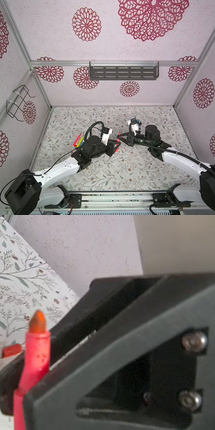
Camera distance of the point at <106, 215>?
About 66.5 cm from the camera.

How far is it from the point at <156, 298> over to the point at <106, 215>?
Best guess: 61.7 cm.

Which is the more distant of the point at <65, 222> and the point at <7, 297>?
The point at <65, 222> is further.

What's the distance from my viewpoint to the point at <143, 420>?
Maybe 9.6 cm.

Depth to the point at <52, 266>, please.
Roughly 74.3 cm from the viewpoint.

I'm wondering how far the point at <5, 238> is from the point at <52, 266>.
They're about 16.1 cm apart.

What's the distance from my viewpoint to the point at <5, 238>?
The point at <5, 238> sits about 63.3 cm away.

